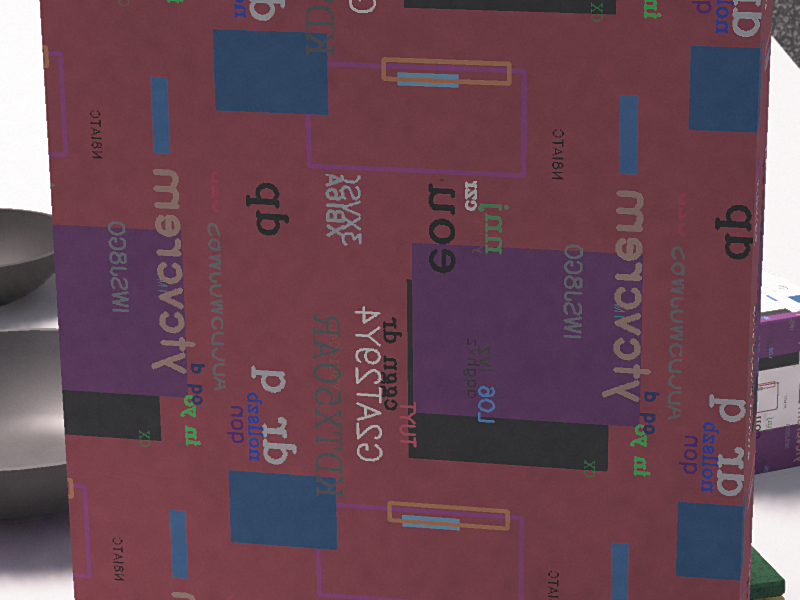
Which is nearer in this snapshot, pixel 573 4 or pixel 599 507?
pixel 573 4

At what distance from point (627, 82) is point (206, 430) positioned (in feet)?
0.586

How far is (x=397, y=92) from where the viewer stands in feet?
2.417

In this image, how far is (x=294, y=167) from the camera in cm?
75.1

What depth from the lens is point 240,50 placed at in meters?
0.742

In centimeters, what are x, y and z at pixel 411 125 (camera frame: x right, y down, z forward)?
(0.3, -5.3, 73.9)

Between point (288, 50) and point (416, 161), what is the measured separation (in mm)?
51

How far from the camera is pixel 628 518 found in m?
0.766

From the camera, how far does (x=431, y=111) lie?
0.736m

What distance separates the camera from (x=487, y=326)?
2.476 feet

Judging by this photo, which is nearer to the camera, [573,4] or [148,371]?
[573,4]

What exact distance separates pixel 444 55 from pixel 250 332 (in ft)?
0.363

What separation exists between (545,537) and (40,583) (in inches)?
10.69

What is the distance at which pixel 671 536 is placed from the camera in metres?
0.765

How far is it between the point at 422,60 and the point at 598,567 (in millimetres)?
171

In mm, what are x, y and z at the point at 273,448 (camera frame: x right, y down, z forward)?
(-40, 47, 783)

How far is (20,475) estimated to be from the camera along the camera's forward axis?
97.4 centimetres

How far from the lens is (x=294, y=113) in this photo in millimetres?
745

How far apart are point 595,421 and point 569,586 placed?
0.188ft

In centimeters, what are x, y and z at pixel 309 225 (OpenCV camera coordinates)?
(-2.8, -2.3, 75.6)
